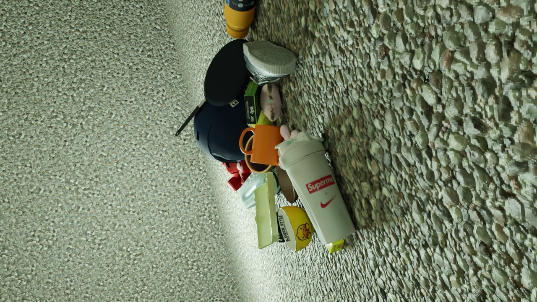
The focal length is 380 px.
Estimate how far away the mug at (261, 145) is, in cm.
97.8
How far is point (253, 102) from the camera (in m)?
0.975
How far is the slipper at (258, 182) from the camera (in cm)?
125.1
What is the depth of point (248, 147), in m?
1.048
